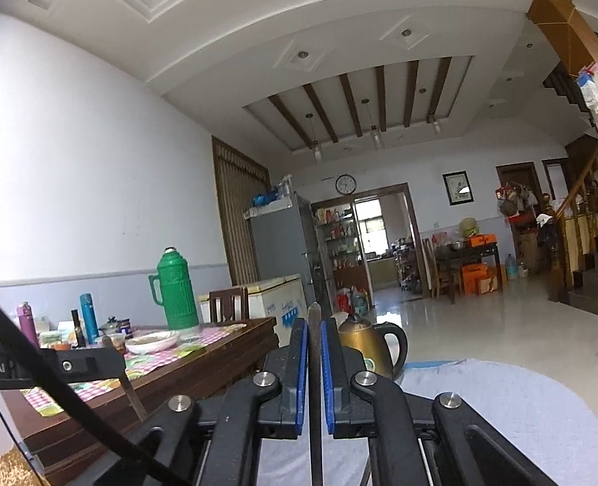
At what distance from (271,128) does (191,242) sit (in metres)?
1.962

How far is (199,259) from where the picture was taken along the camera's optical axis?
2278 mm

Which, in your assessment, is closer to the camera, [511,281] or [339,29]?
[339,29]

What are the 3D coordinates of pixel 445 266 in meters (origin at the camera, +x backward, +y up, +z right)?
(-3.817, -0.359, 2.289)

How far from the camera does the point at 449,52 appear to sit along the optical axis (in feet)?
6.274

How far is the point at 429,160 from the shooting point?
14.075 feet

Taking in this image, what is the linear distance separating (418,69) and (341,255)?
129.71 inches

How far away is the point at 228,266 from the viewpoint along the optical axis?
8.955 feet

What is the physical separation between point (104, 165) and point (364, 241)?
4375 millimetres

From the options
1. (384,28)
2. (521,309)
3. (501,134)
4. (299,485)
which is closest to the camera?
(299,485)

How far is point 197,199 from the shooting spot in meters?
2.423

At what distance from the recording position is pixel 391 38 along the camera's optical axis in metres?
1.793

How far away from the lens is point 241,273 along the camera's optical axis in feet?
9.585

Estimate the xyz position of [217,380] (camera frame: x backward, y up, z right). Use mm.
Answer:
(-669, -380, -231)

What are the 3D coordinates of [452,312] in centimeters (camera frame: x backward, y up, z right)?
(-295.2, -85.5, 191.1)

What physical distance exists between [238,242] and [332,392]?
300.8 centimetres

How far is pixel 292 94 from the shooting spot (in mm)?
2694

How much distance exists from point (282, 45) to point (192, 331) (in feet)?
7.079

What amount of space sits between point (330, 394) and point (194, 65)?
8.042 ft

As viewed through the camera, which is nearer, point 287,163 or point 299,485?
point 299,485

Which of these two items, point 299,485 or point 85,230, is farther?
point 85,230

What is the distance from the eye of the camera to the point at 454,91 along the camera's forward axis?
276.7 cm

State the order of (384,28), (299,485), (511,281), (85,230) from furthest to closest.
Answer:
(511,281) > (384,28) > (85,230) > (299,485)
